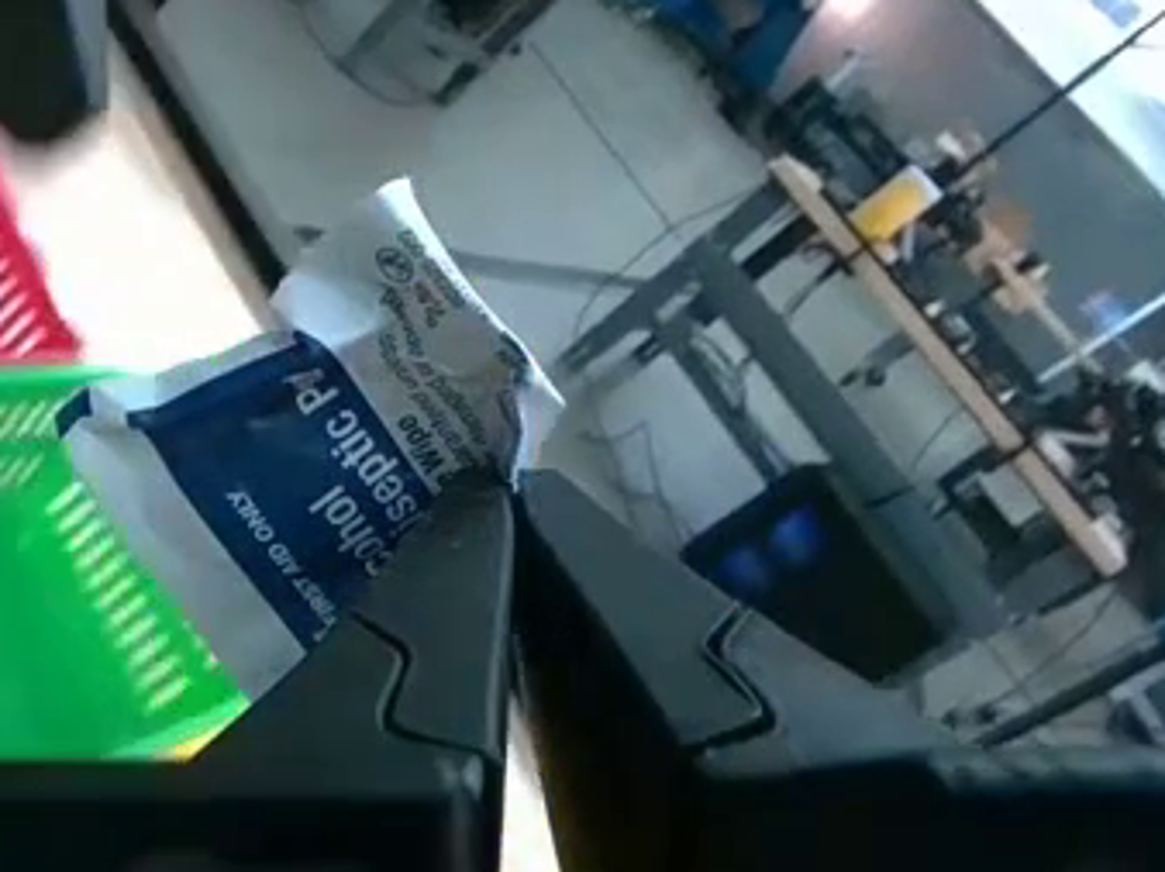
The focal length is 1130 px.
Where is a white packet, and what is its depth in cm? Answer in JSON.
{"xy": [267, 460], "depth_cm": 9.9}
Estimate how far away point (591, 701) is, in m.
0.076
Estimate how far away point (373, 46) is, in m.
3.544
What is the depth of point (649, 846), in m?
0.066
